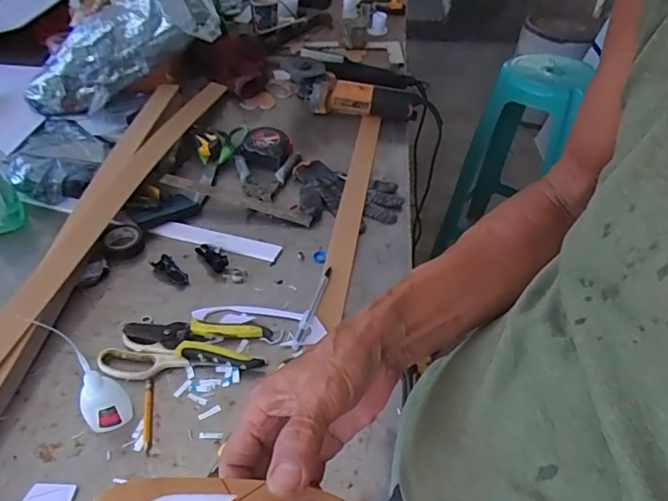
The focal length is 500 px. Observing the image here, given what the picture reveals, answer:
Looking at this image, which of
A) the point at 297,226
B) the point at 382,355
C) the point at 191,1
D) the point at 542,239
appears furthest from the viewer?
the point at 191,1

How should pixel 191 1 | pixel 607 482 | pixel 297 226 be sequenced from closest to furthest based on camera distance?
pixel 607 482
pixel 297 226
pixel 191 1

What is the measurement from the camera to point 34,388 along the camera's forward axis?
1.830ft

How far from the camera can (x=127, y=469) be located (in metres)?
0.495

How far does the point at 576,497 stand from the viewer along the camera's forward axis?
24.5 cm

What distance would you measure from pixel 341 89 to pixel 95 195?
534 mm

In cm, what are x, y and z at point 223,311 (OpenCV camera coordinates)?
(-14.3, 7.9, 64.8)

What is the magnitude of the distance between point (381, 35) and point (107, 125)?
0.784 m

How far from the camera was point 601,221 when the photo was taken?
0.249 m

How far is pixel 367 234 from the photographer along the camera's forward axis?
783mm

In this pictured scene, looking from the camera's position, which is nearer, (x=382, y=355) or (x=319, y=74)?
(x=382, y=355)

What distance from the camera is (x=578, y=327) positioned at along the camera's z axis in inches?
10.26

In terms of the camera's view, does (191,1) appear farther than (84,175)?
Yes

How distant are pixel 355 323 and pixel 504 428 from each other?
0.109 m

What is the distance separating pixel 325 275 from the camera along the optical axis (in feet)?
2.272

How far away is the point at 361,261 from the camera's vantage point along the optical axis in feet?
2.392

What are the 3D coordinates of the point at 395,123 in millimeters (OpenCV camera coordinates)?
(131, -271, 1081)

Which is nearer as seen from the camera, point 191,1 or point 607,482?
point 607,482

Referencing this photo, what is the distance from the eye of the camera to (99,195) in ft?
2.501

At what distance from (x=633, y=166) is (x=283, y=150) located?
2.340ft

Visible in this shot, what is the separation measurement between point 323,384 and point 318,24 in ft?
4.253

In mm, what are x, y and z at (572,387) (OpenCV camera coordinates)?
(129, 74, 269)

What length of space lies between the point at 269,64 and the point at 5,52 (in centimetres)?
57.8
